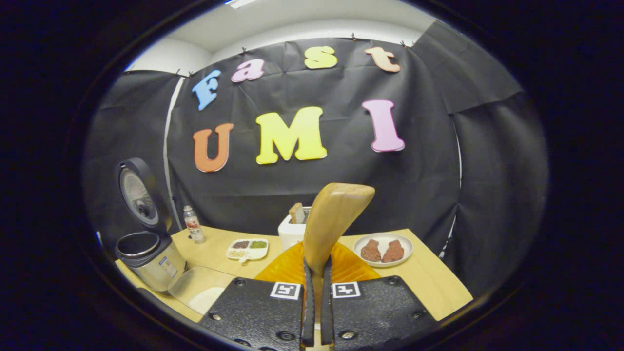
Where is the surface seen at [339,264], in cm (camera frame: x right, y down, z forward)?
(1.8, 6.9, 9.6)

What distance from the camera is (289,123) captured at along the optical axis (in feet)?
2.469

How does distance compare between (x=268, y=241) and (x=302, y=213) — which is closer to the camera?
(x=302, y=213)

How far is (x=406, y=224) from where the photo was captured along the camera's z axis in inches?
26.88

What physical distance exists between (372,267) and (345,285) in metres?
0.423

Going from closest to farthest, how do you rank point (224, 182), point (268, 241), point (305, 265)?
point (305, 265)
point (268, 241)
point (224, 182)

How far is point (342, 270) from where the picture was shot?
8.8 cm

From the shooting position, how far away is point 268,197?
29.75 inches

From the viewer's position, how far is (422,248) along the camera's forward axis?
39.3 centimetres

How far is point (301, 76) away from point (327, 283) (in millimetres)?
993

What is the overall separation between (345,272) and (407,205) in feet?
2.437

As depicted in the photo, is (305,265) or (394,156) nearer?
(305,265)

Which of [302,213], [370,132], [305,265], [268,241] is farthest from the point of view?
[370,132]

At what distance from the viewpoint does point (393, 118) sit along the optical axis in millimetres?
641

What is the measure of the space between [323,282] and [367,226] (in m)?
0.718

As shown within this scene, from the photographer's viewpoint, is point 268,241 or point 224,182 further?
point 224,182

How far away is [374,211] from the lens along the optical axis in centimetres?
70.3

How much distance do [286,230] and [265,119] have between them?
669mm

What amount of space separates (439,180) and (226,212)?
46.79 inches

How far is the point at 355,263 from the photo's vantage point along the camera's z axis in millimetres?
95

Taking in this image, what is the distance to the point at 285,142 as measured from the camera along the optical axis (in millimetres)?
755

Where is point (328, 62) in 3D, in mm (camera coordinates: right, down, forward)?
(85, -801, 689)

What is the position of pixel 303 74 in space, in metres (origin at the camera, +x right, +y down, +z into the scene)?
(-0.060, -0.694, 0.716)
